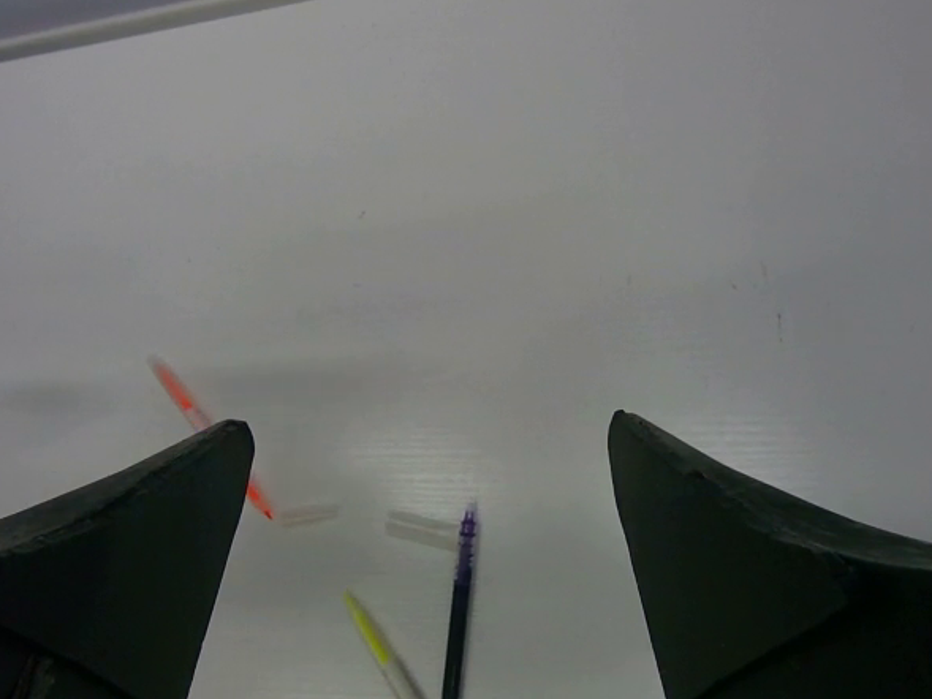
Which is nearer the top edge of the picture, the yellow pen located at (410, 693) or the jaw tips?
the jaw tips
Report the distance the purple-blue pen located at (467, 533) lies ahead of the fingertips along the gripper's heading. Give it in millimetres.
about 64 millimetres
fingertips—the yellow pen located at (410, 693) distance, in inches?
about 9.9 inches
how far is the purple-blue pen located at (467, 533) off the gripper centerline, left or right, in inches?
right 0.6 inches
